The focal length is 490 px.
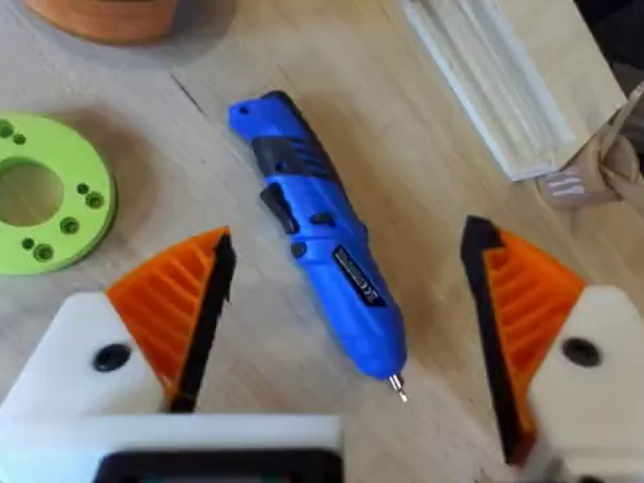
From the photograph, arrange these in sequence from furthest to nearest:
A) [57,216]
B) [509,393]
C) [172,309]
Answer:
[57,216], [172,309], [509,393]

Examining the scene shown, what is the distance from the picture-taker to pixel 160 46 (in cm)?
32.0

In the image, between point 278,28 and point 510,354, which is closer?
point 510,354

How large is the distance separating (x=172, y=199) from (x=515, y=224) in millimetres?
290

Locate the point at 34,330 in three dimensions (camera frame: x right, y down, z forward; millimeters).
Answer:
(-161, 50, 280)

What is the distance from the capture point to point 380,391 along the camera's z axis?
36.3 centimetres

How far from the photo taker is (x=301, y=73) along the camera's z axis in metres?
0.359

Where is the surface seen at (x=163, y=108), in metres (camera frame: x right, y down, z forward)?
(-0.102, -0.086, 0.318)

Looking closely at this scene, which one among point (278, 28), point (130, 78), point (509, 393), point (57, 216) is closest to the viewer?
point (509, 393)

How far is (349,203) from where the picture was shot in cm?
33.2

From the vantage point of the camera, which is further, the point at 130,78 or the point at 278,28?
the point at 278,28

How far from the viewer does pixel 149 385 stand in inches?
4.31

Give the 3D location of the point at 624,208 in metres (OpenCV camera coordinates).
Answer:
(0.305, -0.033, 0.487)

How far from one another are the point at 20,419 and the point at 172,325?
0.133 feet

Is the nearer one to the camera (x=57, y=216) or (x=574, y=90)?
(x=57, y=216)

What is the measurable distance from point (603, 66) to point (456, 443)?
34.0 centimetres

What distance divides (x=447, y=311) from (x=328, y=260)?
0.439 feet

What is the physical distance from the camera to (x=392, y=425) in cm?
36.4

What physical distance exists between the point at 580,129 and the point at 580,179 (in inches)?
1.61

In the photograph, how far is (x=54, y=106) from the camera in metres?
0.293

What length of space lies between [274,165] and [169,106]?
0.079 metres

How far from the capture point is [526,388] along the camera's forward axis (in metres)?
0.111

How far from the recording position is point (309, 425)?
3.76 inches
